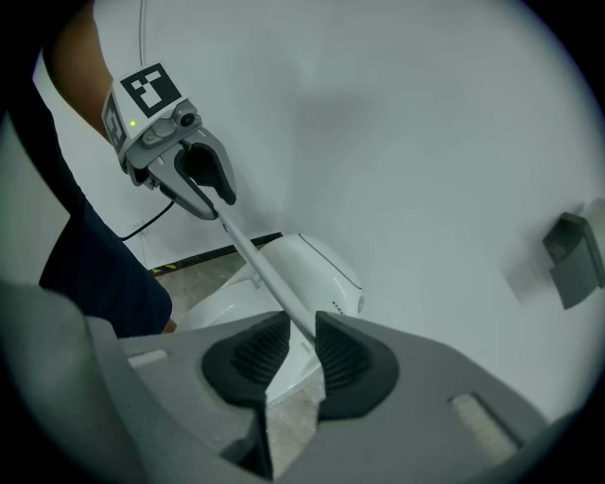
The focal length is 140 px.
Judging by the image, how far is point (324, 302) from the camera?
1.351 ft

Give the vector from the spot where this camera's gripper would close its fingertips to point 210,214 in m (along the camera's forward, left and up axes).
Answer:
(0.052, 0.107, 0.087)

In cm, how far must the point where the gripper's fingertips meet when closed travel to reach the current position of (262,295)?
39.0

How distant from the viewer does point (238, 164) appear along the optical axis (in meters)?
0.676

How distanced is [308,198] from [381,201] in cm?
43.4

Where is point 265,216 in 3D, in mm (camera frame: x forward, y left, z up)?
(1052, 280, 182)

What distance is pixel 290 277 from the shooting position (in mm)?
485

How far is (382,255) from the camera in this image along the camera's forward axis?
1.700ft

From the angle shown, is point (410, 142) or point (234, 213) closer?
point (410, 142)

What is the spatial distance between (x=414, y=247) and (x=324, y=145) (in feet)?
1.905

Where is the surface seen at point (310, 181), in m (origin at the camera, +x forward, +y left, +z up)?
(0.752, -0.045, 0.331)

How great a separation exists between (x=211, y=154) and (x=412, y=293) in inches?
26.66

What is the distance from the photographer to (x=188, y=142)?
126 mm

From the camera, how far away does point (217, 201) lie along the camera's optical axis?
0.751m

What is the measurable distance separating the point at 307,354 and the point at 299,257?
0.997ft

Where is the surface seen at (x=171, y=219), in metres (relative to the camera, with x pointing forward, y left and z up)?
(0.634, 0.732, 0.119)

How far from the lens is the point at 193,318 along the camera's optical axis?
0.360 meters

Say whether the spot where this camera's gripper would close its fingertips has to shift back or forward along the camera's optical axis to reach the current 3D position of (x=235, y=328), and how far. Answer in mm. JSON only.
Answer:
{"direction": "back", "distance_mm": 37}

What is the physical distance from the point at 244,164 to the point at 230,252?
69.3cm

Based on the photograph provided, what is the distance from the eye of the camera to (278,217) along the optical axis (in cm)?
114.0

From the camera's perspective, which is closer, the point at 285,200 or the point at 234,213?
the point at 234,213

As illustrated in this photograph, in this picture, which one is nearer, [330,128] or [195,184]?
[195,184]

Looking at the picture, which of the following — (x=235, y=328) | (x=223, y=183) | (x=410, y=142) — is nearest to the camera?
(x=235, y=328)

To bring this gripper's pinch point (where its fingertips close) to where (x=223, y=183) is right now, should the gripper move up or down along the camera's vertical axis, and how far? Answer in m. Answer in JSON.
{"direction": "up", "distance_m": 0.132}

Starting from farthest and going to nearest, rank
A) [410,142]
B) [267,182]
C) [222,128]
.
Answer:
[267,182] > [222,128] > [410,142]

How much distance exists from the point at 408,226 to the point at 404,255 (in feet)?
0.351

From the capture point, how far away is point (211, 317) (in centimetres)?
37.6
